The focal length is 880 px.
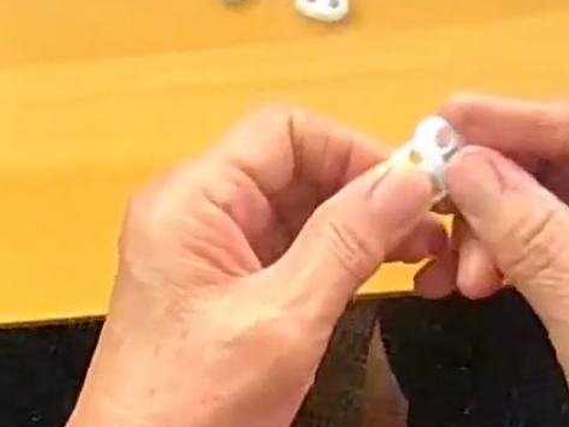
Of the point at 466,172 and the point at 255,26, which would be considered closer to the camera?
the point at 466,172

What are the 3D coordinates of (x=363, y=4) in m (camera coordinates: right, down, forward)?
(0.035, -0.093, 0.390)

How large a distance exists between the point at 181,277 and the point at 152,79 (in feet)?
0.613

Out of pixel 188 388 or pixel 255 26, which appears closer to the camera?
pixel 188 388

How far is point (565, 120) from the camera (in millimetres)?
235

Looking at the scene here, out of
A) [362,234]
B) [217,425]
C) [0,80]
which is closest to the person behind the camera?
[217,425]

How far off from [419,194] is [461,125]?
23 mm

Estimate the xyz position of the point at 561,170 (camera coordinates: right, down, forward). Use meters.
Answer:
(0.083, -0.013, 0.262)

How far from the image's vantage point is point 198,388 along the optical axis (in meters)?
0.215

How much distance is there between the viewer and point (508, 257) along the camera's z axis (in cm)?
23.4

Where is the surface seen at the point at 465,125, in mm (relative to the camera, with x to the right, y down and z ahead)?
(51, -25, 247)

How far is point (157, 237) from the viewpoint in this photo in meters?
0.226

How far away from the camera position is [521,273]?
232mm

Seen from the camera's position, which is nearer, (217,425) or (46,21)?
(217,425)

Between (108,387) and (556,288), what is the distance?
117 millimetres

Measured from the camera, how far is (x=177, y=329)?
0.221 metres

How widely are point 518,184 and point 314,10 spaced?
0.584 ft

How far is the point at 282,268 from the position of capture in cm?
23.3

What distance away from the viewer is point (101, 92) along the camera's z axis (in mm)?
386

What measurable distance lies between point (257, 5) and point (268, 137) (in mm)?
166

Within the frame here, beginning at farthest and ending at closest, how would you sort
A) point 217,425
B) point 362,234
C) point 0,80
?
point 0,80
point 362,234
point 217,425

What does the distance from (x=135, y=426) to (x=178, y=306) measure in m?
0.031

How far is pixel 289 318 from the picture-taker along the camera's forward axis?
21.7cm
